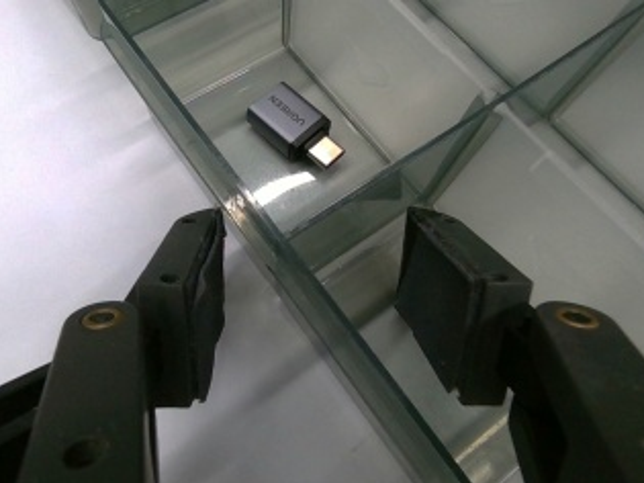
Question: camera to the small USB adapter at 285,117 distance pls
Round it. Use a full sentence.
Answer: Relative to the camera, the small USB adapter at 285,117 sits at a depth of 0.12 m.

